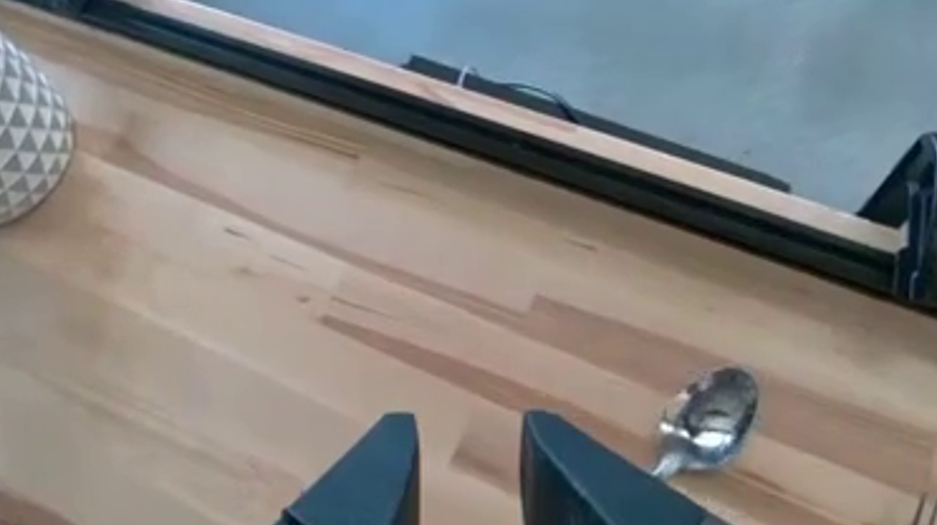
Query: Is the fingertip distance to the spoon at x=705, y=420 shorter than 8.5 inches?
Result: No
